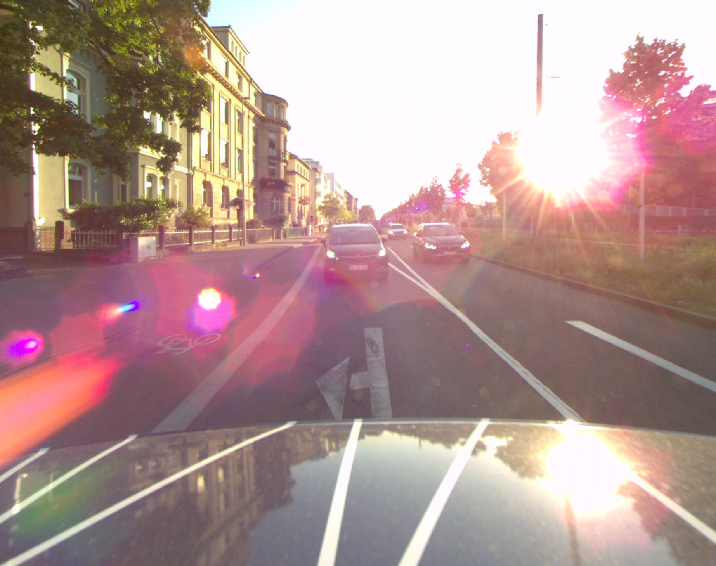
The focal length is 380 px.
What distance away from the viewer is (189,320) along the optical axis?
23.6ft

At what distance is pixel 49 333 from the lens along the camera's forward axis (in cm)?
600

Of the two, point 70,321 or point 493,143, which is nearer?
point 70,321

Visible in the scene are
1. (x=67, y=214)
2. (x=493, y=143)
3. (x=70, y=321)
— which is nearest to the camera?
(x=70, y=321)

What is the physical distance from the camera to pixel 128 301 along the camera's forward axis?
8.30 m

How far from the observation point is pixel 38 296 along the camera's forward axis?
852cm

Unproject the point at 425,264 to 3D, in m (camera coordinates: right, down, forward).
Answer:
(2.68, -0.77, 15.03)

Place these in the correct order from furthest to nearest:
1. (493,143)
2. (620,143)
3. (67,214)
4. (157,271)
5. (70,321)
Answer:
(493,143) → (67,214) → (157,271) → (620,143) → (70,321)

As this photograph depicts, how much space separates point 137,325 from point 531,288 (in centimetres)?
859

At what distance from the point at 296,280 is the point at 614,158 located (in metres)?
9.28

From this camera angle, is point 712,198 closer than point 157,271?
No

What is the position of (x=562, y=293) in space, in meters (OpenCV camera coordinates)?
(4.58, 0.21, 8.53)

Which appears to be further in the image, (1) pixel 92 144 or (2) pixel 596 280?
(1) pixel 92 144

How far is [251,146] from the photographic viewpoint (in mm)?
37356

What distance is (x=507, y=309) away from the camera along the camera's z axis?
7.26 m

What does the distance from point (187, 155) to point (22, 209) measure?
1291 centimetres

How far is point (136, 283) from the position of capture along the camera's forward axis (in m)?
10.6

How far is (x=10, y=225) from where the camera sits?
528 inches

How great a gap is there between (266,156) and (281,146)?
2.56 metres

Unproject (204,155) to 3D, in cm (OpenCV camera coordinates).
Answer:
(-1166, -962, 2734)

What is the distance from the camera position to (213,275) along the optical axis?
12716 millimetres

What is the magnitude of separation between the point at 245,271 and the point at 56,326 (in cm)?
774

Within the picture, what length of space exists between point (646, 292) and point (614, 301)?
41.1 inches
